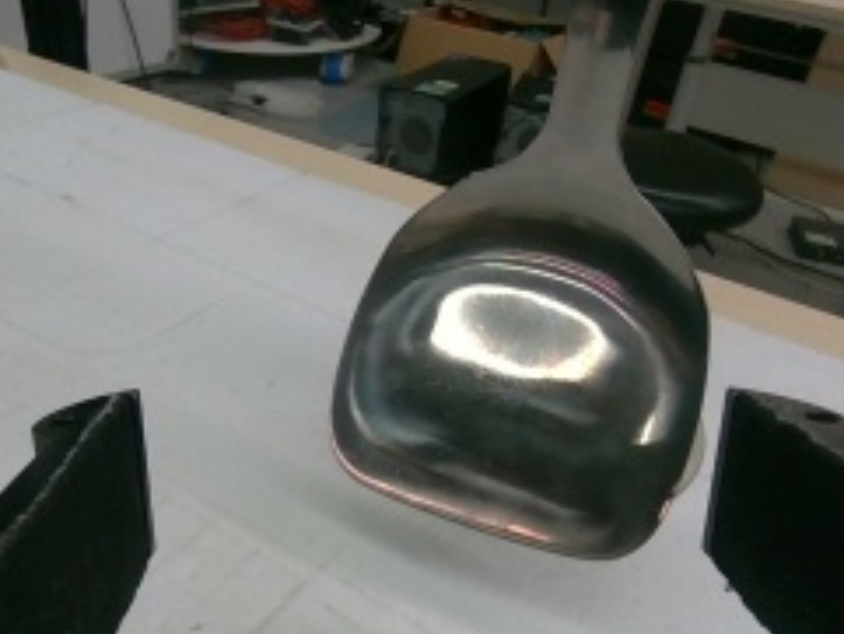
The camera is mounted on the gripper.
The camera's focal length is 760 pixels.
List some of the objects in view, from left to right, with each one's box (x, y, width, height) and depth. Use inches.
cardboard box: [396, 0, 168, 81]; 93.3 in
black stool: [620, 126, 143, 119]; 42.1 in

